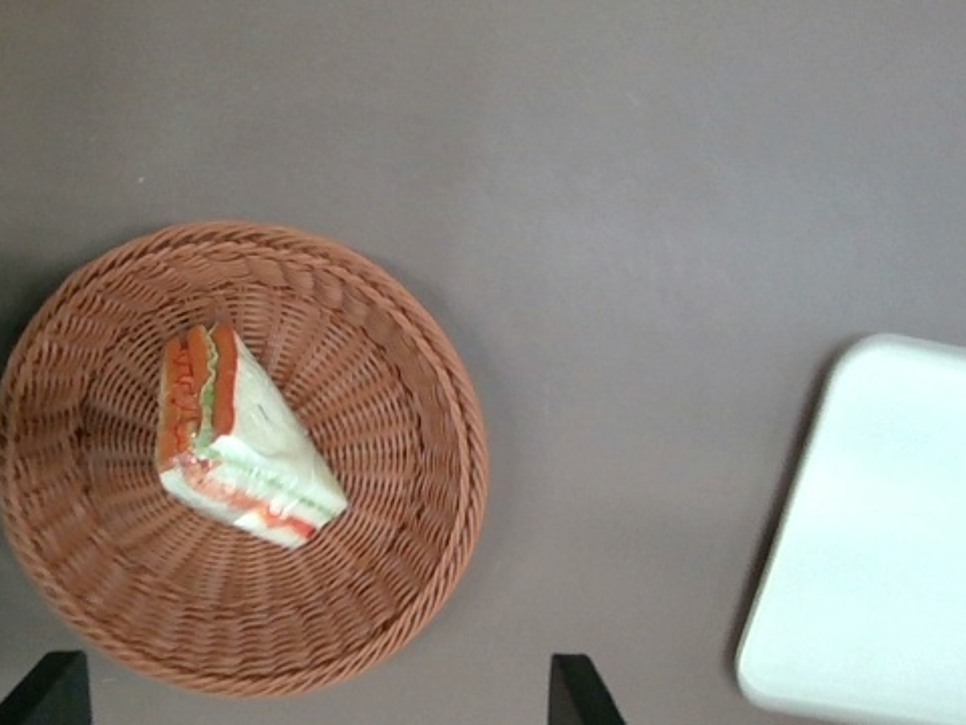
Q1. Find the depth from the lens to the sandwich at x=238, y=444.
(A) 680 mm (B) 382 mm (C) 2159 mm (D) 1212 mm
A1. B

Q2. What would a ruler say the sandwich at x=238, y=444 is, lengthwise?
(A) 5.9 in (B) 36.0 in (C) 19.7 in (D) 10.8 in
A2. A

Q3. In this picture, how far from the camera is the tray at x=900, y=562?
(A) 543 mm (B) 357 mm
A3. A

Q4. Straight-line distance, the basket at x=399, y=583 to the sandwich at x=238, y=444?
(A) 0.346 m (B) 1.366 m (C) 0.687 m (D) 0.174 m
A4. D

